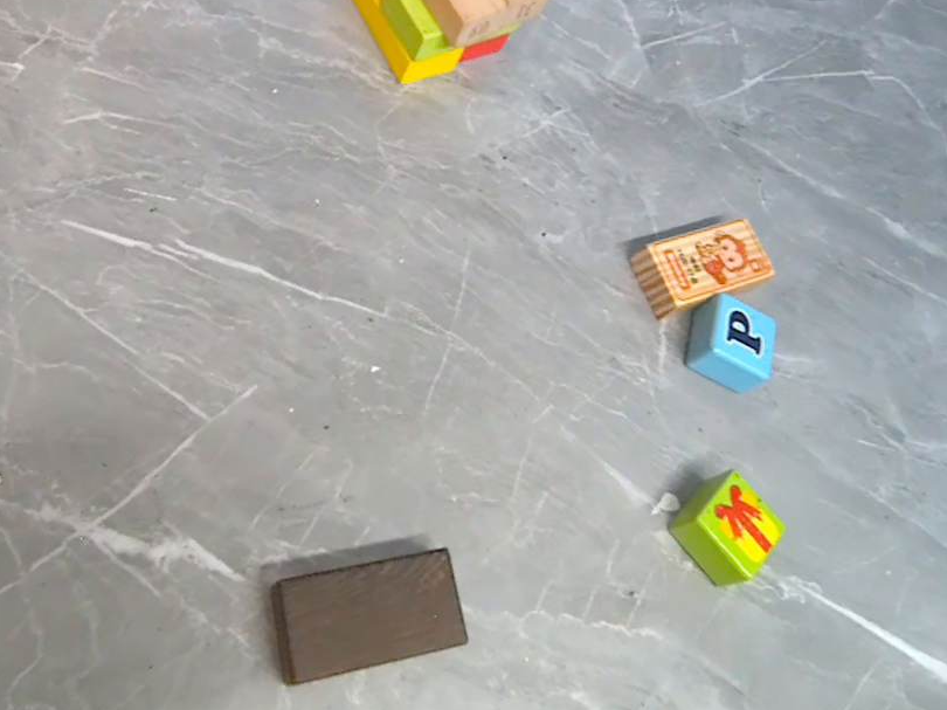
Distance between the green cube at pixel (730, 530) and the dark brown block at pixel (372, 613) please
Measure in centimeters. Somewhere around 14.1 cm.
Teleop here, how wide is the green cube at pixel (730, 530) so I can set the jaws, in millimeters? Somewhere near 33 mm.
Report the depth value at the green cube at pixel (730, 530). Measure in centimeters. I'd say 29.6 cm.
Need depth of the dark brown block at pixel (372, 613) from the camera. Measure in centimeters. About 25.4 cm.
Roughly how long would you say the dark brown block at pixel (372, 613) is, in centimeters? It's about 6.0 cm long.
